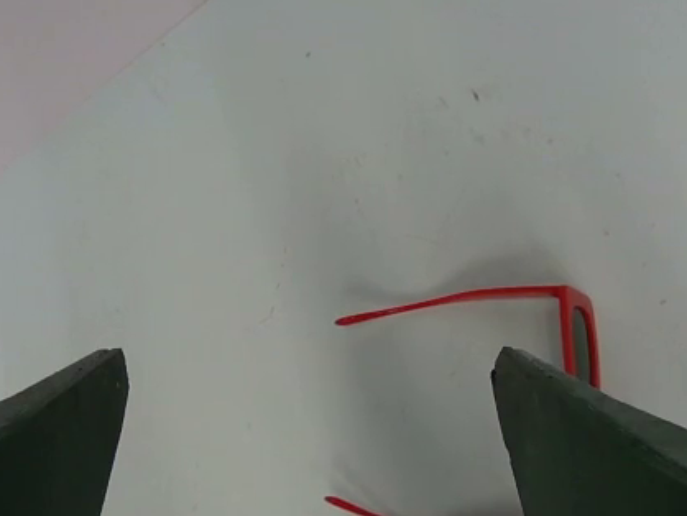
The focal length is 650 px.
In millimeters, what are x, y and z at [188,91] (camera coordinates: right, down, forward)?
(-138, -147, 569)

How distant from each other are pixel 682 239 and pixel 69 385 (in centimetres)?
33.1

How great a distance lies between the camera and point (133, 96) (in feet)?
1.986

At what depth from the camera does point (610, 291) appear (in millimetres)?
360

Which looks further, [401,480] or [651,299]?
[401,480]

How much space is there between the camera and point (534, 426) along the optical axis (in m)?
0.125

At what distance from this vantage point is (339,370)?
1.410 ft

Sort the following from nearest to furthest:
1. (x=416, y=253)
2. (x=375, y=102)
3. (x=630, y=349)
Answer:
(x=630, y=349) < (x=416, y=253) < (x=375, y=102)

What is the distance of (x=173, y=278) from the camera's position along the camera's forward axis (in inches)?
20.65

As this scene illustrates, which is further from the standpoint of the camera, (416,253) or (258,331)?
(258,331)

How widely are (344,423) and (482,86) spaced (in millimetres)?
239

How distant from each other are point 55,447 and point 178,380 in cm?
40.3

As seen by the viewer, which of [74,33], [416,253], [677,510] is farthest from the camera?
[74,33]

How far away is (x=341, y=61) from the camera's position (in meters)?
0.493

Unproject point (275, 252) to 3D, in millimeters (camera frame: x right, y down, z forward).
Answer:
(-51, -4, 480)

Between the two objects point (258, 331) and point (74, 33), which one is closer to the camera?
point (258, 331)

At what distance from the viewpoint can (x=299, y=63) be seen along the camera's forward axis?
51.3 centimetres

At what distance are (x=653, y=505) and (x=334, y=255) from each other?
1.237 feet

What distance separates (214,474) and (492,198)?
0.900 ft

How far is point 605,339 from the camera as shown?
1.166 ft

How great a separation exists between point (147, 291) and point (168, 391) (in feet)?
0.297

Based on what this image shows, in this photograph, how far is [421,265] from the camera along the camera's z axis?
1.377 ft

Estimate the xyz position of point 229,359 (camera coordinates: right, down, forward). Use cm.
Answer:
(-8.6, 7.6, 47.6)
